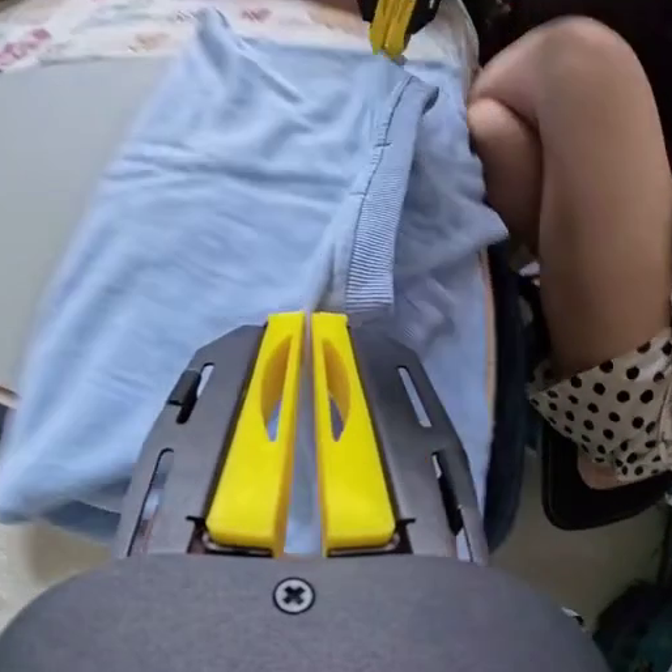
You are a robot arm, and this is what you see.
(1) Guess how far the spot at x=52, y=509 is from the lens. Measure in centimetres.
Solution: 21.4 centimetres.
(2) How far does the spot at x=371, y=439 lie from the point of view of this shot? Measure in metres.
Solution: 0.081 metres.
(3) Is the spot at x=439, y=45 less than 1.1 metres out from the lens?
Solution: Yes.
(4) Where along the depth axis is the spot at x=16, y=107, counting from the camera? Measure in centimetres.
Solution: 33.2 centimetres.
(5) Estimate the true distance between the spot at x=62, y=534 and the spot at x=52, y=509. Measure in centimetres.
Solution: 4.4 centimetres.
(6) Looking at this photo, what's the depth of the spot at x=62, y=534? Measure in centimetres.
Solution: 23.4 centimetres.
